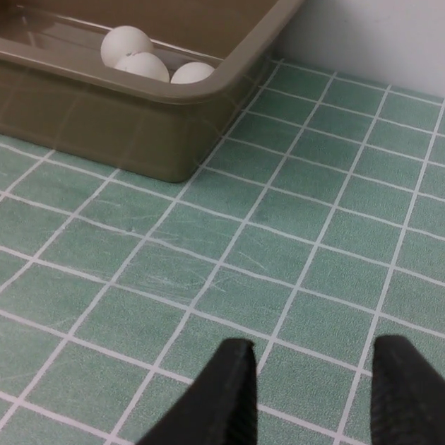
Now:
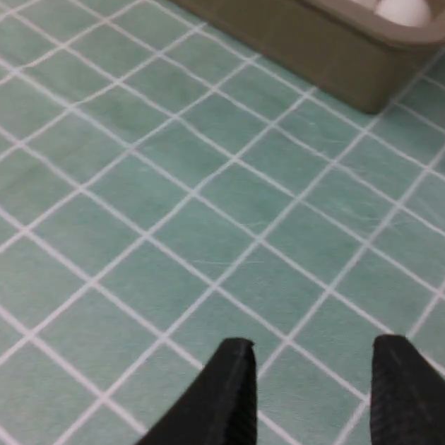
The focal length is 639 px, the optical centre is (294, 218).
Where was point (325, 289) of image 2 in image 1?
[149, 369]
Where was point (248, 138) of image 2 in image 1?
[48, 234]
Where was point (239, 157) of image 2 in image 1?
[38, 257]
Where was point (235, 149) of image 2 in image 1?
[33, 249]
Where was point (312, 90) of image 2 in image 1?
[115, 172]
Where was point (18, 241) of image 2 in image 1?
out of view
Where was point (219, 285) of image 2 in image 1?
[24, 399]
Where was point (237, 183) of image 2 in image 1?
[38, 283]
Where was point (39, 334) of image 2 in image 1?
out of view
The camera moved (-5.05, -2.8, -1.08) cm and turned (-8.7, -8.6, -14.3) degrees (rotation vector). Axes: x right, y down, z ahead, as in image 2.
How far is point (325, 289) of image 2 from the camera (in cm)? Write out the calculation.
Same point in image 1: (149, 369)
Lens distortion: small
With the camera's turn undone = (149, 369) rotated by (8.7, 8.6, 14.3) degrees = (229, 241)
Shift in x = 229 - 325 = -96 px
Pixels from centre = 229 - 294 = -65 px
Depth = (focal length * move right - pixels from centre * move ahead) / shift = (639 * (-5.05) - (-65) * (-1.08)) / (-96) = (-3226.95 - 70.2) / (-96) = -3297.15 / (-96) = 34.3 cm
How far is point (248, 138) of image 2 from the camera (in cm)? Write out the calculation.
Same point in image 1: (48, 234)
Lens distortion: small
With the camera's turn undone = (48, 234) rotated by (8.7, 8.6, 14.3) degrees = (165, 91)
Shift in x = 165 - 248 = -83 px
Pixels from centre = 165 - 294 = -129 px
Depth = (focal length * move right - pixels from centre * move ahead) / shift = (639 * (-5.05) - (-129) * (-1.08)) / (-83) = (-3226.95 - 139.32) / (-83) = -3366.27 / (-83) = 40.6 cm
